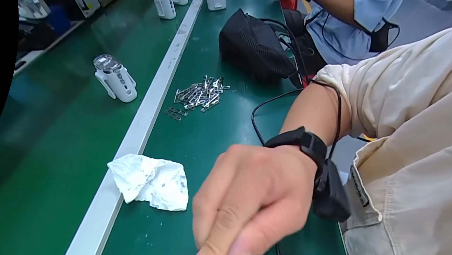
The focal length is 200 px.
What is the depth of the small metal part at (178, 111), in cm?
39.6
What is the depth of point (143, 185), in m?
0.266
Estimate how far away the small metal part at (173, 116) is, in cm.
39.1
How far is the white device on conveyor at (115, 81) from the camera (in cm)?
41.1
